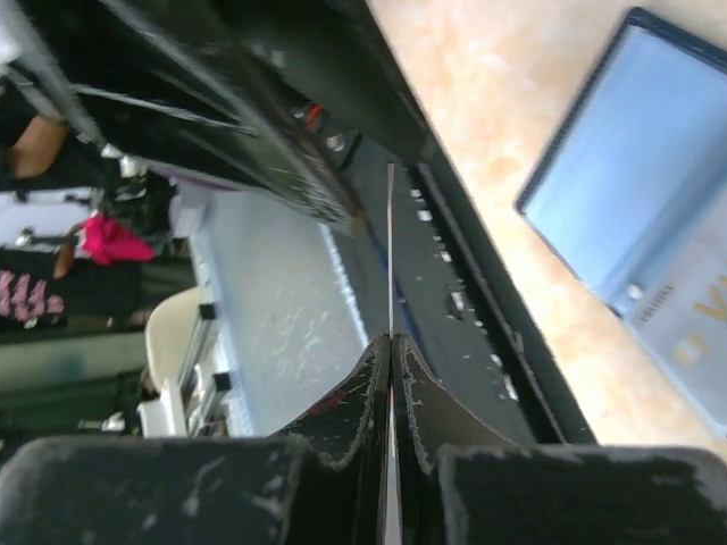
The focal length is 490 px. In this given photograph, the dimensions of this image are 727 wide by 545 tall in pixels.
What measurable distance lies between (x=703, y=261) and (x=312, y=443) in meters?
0.163

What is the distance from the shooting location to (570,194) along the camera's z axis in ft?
0.716

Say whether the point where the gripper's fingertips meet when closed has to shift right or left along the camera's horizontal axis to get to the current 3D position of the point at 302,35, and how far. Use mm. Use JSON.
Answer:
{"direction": "left", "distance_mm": 26}

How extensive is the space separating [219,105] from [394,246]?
0.241 meters

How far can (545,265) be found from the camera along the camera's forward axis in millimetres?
243

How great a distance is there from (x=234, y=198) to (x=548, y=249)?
52.3 centimetres

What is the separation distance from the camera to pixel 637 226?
0.190 meters

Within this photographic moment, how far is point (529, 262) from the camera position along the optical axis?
0.826 ft

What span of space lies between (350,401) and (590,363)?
0.563ft

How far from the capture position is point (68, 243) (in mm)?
2632

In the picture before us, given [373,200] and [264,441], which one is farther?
[373,200]

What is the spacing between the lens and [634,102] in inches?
7.44

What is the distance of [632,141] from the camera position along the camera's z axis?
191mm

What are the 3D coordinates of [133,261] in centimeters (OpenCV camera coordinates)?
(-124.9, -5.8, 279.5)

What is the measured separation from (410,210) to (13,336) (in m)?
4.970

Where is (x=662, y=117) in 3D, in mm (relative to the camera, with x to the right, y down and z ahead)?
(116, -60, 180)

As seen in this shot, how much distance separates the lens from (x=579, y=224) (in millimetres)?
214

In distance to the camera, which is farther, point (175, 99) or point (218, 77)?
point (175, 99)

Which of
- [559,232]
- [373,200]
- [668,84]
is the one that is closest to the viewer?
[668,84]

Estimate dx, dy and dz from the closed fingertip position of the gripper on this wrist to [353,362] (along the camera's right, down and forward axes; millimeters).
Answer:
(-16, 54, 266)

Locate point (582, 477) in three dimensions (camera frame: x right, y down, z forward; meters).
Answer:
(0.014, 0.013, 0.031)

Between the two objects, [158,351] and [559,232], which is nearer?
[559,232]

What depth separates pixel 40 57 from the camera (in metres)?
0.128

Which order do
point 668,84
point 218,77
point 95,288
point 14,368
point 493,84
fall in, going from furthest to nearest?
point 14,368, point 95,288, point 493,84, point 668,84, point 218,77

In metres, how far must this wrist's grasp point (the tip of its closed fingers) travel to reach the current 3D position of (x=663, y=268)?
0.115

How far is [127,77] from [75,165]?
60.36 inches

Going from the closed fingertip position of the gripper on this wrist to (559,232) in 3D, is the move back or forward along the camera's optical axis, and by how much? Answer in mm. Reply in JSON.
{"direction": "forward", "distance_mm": 76}
